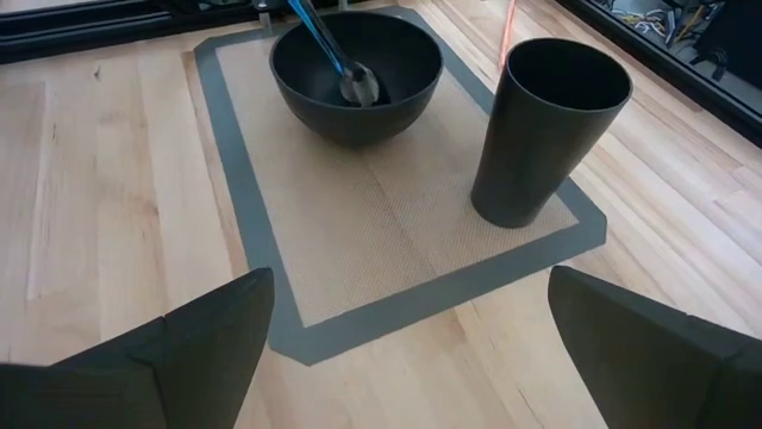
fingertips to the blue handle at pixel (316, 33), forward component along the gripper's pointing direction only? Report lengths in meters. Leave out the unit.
0.299
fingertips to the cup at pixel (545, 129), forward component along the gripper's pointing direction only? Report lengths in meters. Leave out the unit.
0.140
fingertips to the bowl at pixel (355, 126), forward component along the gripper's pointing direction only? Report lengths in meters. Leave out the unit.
0.219
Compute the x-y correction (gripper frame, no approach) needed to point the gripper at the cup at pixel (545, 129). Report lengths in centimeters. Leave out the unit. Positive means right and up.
[8.9, 2.4]
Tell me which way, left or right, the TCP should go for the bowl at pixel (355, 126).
left
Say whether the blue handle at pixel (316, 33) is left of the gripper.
Yes.
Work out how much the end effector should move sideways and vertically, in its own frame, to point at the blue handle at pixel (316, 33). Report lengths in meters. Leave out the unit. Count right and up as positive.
[-0.069, 0.089]
